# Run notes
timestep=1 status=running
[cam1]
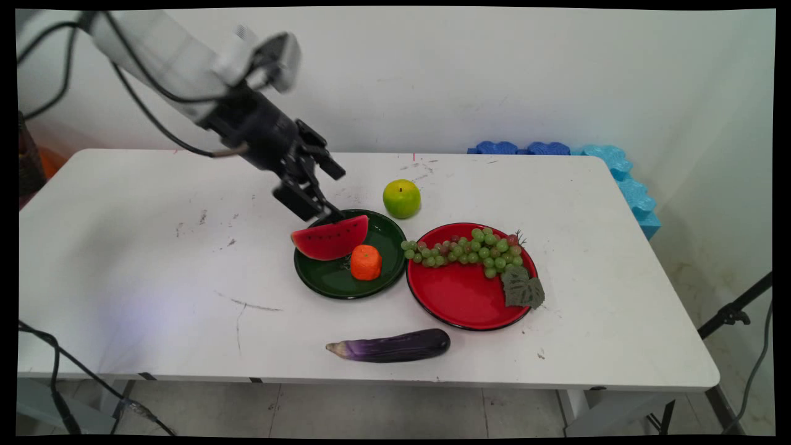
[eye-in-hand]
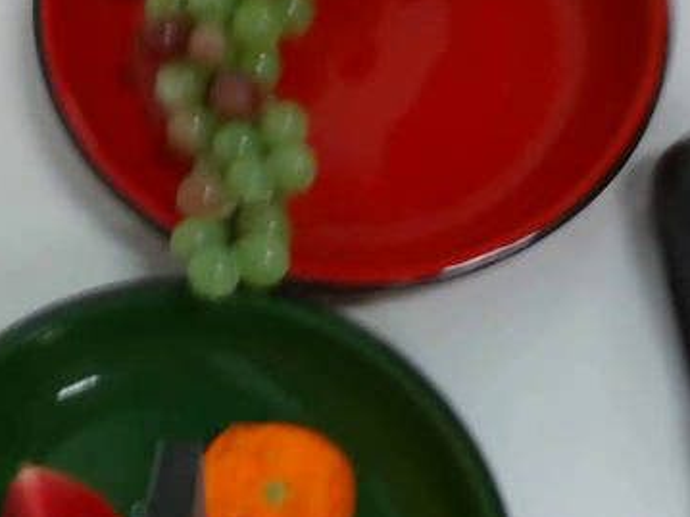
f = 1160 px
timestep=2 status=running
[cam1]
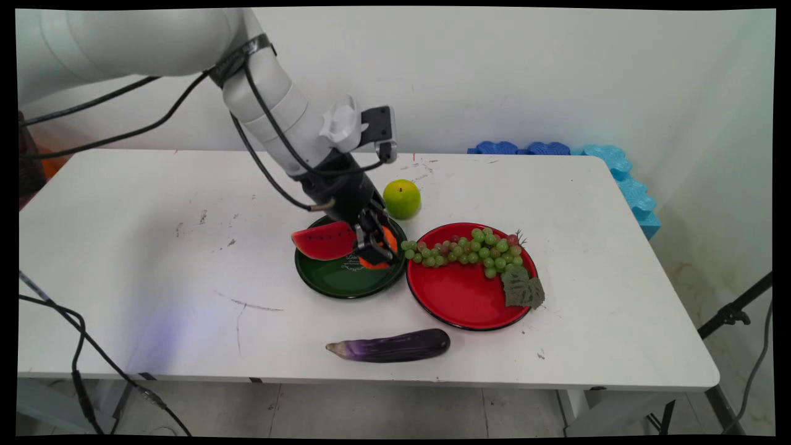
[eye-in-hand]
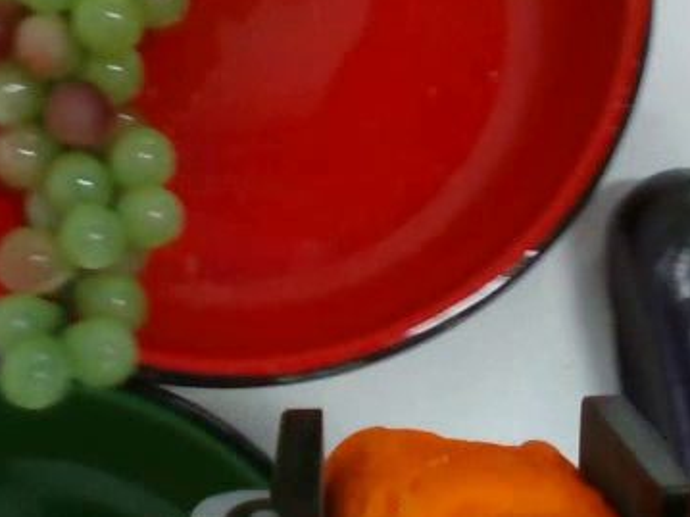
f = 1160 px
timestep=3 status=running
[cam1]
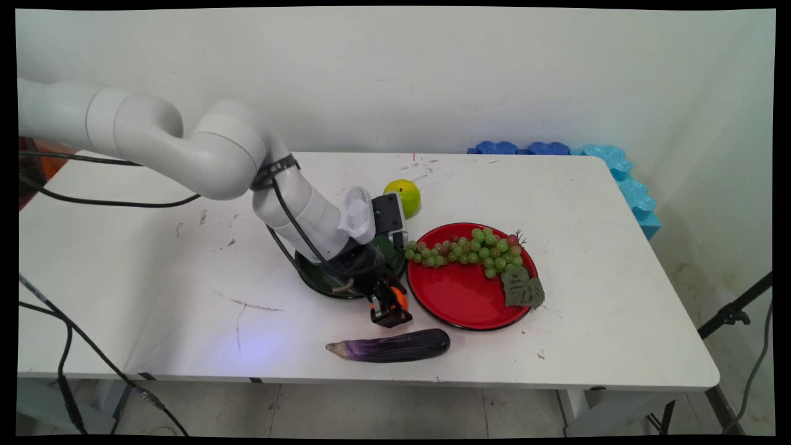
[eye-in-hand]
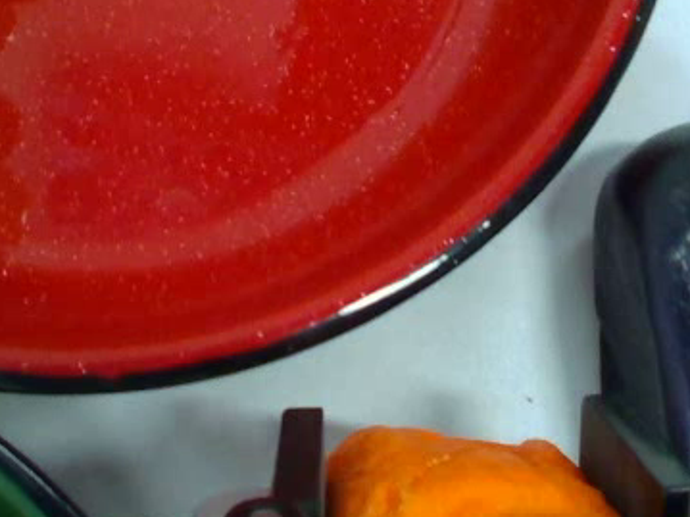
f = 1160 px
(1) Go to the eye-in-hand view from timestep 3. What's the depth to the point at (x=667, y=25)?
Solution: That's 273 mm.
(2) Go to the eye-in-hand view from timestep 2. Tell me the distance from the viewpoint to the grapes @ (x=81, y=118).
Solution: 316 mm.
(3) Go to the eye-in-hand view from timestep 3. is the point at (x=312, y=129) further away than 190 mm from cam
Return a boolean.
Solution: true
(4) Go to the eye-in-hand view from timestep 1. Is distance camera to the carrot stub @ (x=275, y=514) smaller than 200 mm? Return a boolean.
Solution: false
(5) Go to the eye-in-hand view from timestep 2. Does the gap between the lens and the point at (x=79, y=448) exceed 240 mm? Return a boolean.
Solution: true
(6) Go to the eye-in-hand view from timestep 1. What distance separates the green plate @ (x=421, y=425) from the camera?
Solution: Estimated at 400 mm.
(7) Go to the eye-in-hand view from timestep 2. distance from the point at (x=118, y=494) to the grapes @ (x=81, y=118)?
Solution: It's about 108 mm.
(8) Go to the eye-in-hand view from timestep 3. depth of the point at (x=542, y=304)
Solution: Roughly 253 mm from the viewpoint.
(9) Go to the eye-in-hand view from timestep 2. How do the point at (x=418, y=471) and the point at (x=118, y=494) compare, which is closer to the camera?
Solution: That's the point at (x=418, y=471).
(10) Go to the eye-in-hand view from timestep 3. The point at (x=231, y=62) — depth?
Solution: About 255 mm.
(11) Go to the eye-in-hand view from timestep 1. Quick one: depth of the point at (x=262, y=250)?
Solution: It's roughly 394 mm from the lens.
